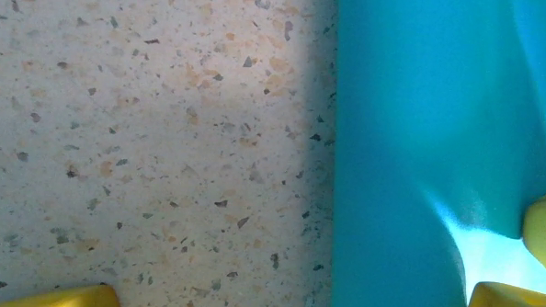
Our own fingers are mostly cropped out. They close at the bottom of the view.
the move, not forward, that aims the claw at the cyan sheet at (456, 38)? right: 4.7 cm; up: 6.0 cm
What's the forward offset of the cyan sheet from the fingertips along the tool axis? 4.0 cm
